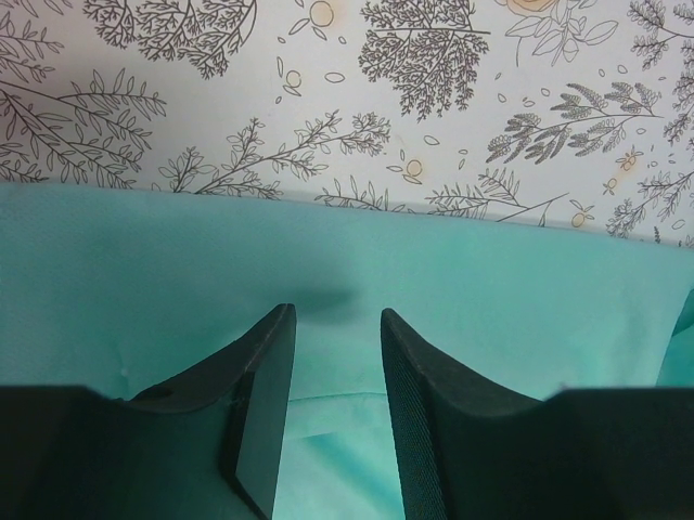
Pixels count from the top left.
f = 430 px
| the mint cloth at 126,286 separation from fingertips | 7.9 cm. |
